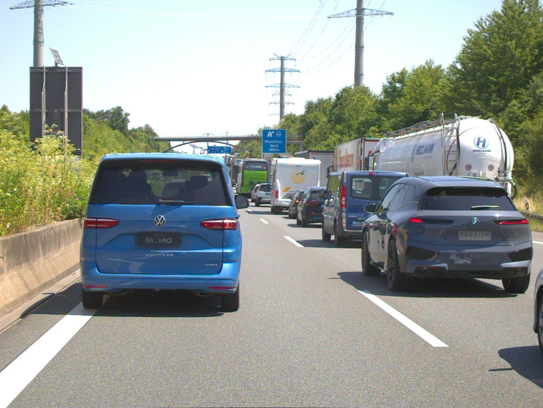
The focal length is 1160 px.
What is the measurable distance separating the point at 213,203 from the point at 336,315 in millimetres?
2015

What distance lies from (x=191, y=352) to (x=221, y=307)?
247cm

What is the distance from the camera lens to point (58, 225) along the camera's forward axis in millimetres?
19226

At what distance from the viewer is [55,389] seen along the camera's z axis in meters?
8.58

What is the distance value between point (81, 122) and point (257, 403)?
66.4 feet

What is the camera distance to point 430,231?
1603cm

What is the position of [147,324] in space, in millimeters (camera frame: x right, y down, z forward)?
(-1346, 1300, 12605)

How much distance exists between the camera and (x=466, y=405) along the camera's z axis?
323 inches

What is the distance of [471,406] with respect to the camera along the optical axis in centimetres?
817

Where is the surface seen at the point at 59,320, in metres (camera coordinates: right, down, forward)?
(-2.30, 1.26, 12.59)

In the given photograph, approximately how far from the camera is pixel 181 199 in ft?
43.2

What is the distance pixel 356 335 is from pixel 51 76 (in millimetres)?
17428

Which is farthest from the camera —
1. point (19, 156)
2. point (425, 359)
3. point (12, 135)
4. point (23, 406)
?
point (12, 135)

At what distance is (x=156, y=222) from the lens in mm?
13001

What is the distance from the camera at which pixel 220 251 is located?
13.1 metres

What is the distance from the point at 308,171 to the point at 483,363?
168 ft

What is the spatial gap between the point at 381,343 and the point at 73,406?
421 centimetres

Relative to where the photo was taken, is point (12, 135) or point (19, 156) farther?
point (12, 135)

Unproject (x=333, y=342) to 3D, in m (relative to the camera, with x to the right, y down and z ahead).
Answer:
(0.60, 1.33, 11.27)

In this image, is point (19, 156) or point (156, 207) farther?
point (19, 156)

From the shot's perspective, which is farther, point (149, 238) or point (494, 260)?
point (494, 260)

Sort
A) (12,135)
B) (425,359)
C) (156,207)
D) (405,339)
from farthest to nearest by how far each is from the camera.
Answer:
(12,135) > (156,207) > (405,339) > (425,359)

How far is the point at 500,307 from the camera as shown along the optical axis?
14.9 metres
